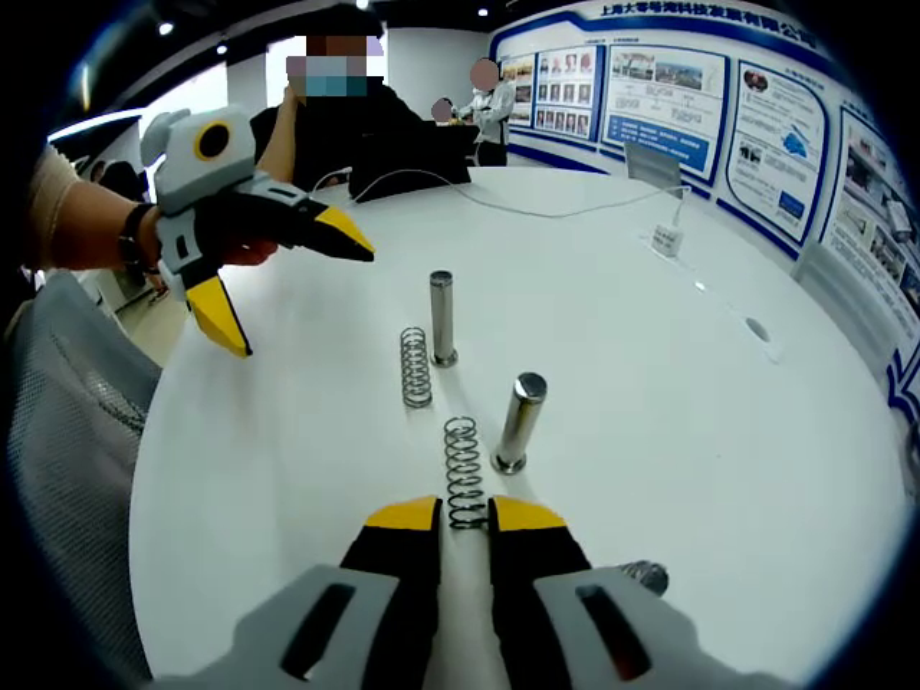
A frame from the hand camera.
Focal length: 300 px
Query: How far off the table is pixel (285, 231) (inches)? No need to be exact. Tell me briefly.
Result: Pixel (285, 231) is 3 inches above the table.
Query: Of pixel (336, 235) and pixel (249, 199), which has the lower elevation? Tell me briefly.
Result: Of pixel (336, 235) and pixel (249, 199), pixel (336, 235) is lower.
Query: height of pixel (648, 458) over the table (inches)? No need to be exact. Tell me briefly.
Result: Pixel (648, 458) is 0 inches above the table.
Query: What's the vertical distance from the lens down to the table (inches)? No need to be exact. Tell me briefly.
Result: The camera is 5 inches above the table.
